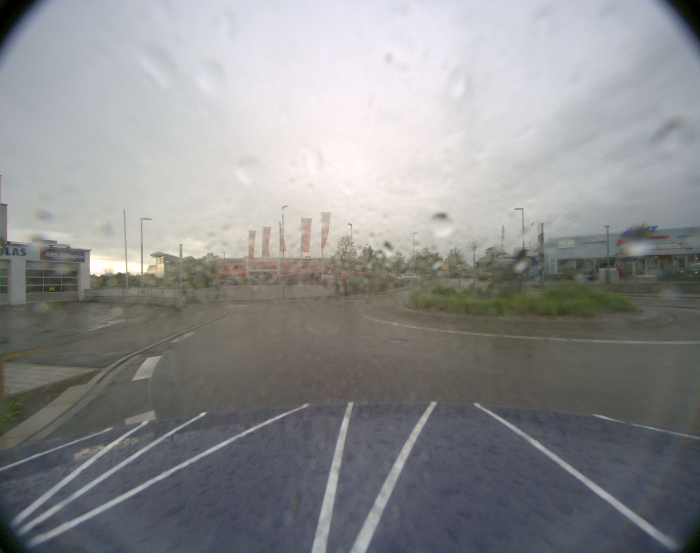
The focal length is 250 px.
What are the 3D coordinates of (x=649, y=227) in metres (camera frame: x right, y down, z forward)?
(37.66, -6.50, 31.05)

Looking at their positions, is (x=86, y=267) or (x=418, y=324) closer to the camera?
(x=418, y=324)

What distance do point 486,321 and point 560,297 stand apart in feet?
12.9

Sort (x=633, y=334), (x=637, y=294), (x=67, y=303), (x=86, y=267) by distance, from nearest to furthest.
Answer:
(x=633, y=334), (x=637, y=294), (x=67, y=303), (x=86, y=267)

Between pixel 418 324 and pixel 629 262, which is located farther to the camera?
pixel 629 262

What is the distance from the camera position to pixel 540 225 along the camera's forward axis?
986 inches

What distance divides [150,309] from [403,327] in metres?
16.6

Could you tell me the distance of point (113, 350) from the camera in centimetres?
640

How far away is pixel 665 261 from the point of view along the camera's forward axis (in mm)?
28628

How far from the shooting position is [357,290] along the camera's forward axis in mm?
28593

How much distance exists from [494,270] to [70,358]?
15607 mm

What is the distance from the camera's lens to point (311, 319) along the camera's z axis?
436 inches

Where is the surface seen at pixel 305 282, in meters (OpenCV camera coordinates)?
(-5.89, 0.44, 31.52)

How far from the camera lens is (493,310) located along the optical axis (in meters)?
8.28

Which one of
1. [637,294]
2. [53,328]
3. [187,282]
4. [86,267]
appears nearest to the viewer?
[53,328]

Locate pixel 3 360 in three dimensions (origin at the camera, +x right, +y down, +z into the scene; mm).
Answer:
(-7981, 1866, 5648)

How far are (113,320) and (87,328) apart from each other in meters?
2.32

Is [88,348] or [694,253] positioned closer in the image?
[88,348]

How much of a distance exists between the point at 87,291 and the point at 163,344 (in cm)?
2453

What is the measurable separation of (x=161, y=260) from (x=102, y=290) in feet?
189

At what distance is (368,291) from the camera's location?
28646 millimetres

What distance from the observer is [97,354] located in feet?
19.8

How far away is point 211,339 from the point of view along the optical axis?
300 inches
